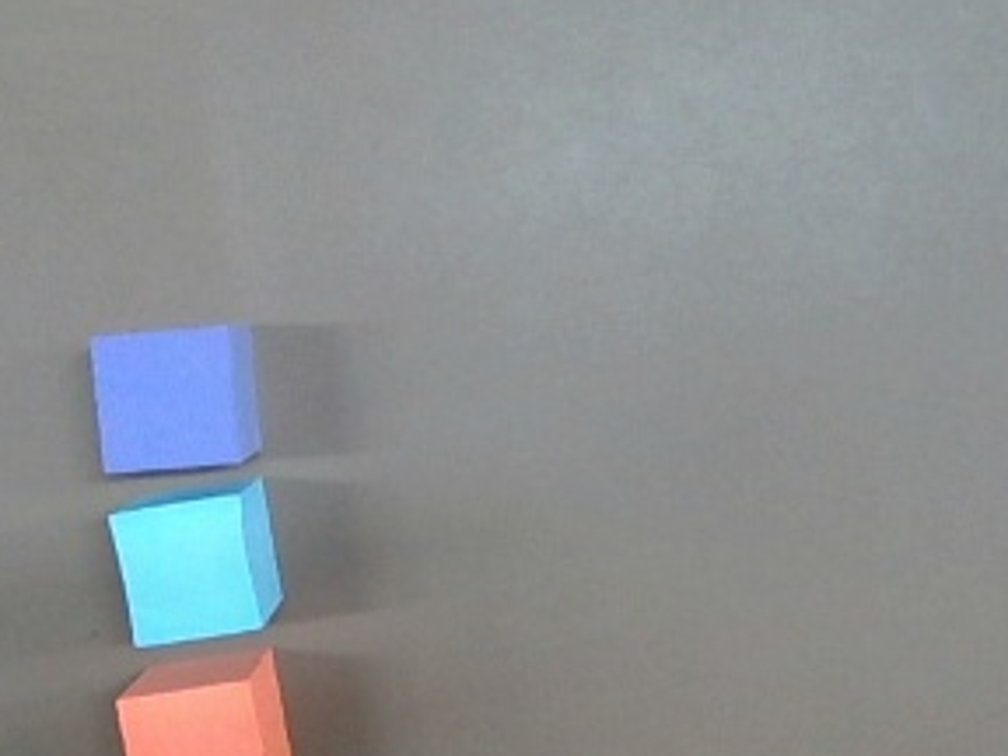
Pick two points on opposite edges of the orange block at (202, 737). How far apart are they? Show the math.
Actual size ≈ 7.2 cm
Endpoints: (127, 750), (286, 723)
Size in pixels = sqrt((286 - 127)^2 + (750 - 723)^2) = 161 px
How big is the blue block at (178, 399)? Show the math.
Actual size ≈ 6.8 cm
Endpoints: (95, 406), (252, 394)
Size in pixels = sqrt((252 - 95)^2 + (406 - 394)^2) = 157 px
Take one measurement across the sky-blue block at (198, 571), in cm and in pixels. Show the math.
Actual size ≈ 6.3 cm
Endpoints: (184, 493), (211, 634)
Size in pixels = sqrt((211 - 184)^2 + (634 - 493)^2) = 144 px
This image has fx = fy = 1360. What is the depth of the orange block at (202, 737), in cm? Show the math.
Depth = focal length * actual size / size in pixels = 1360 * 7.2 / 161 = 60.8 cm
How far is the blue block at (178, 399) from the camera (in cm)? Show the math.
Depth = focal length * actual size / size in pixels = 1360 * 6.8 / 157 = 58.9 cm
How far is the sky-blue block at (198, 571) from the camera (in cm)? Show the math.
Depth = focal length * actual size / size in pixels = 1360 * 6.3 / 144 = 59.5 cm
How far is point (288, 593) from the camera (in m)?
0.66
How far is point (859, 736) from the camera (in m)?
0.66
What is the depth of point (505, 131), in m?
0.62
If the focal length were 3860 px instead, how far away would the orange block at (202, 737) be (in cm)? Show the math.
Depth = focal length * actual size / size in pixels = 3860 * 7.2 / 161 = 172.6 cm
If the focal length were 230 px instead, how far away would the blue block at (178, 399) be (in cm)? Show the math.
Depth = focal length * actual size / size in pixels = 230 * 6.8 / 157 = 10.0 cm
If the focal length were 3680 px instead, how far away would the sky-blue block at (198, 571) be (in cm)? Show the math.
Depth = focal length * actual size / size in pixels = 3680 * 6.3 / 144 = 161.0 cm
